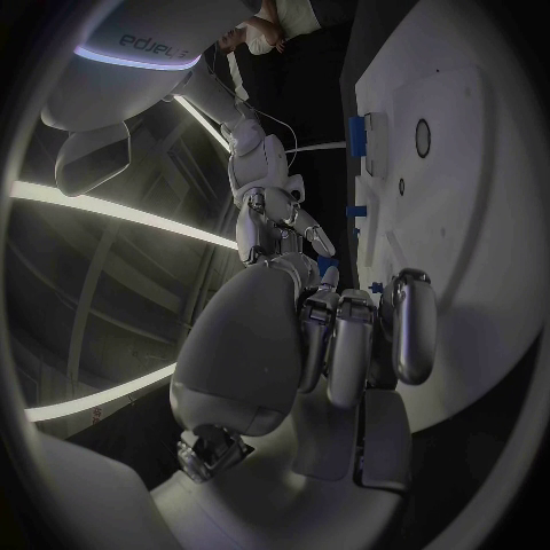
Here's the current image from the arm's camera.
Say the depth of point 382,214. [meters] 0.166 meters.
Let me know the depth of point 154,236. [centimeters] 186.5 centimeters.
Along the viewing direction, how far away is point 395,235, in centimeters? 12.5 centimeters.
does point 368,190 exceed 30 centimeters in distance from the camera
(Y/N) N.
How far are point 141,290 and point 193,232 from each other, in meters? 1.029 meters.
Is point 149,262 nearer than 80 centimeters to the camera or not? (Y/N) N.
